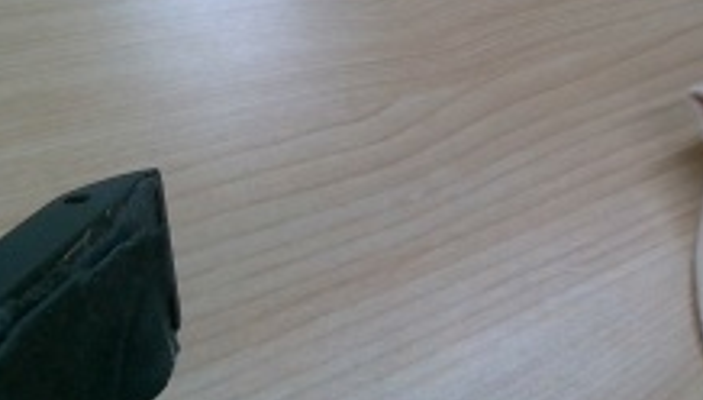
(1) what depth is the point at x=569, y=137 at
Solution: 20.2 centimeters.
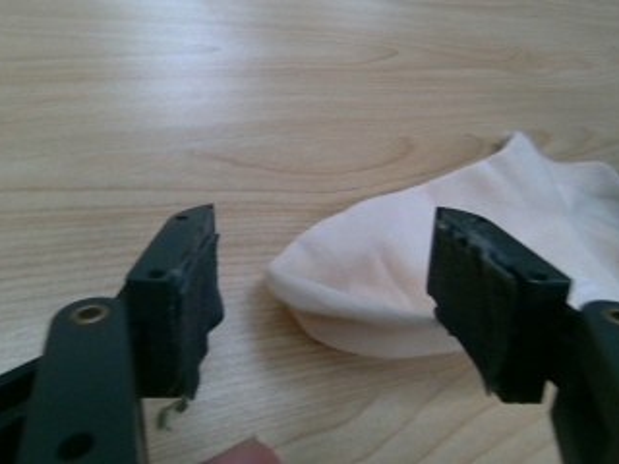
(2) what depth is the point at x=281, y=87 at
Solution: 18.0 centimeters.
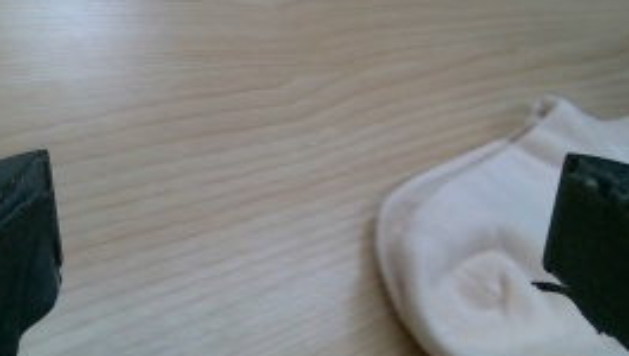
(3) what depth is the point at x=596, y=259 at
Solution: 8.8 centimeters.
